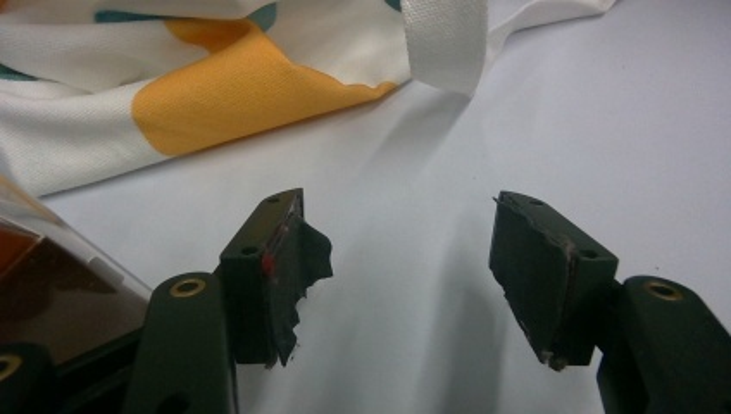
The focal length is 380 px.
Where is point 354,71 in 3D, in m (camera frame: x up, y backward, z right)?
(0.059, -0.163, -0.005)

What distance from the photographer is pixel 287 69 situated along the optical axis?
0.438 ft

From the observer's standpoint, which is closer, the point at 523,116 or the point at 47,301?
the point at 47,301

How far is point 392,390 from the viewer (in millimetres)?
101

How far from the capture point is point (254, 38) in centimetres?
13.3

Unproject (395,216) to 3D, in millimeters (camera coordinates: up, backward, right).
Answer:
(-3, -132, 11)

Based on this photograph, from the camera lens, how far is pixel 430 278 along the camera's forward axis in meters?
0.119

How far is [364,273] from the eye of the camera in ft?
0.396

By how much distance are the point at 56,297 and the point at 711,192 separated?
190mm

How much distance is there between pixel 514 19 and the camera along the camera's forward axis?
0.173 metres

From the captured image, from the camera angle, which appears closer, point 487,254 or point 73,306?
point 73,306

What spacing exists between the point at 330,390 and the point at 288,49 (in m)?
0.130

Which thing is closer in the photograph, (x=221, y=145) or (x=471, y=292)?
(x=471, y=292)

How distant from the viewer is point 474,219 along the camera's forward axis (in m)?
0.130

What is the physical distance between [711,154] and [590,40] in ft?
0.258

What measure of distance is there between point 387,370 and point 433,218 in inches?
2.08

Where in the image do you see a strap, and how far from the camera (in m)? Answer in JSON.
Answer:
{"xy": [443, 42], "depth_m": 0.115}

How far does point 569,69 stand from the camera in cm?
17.3
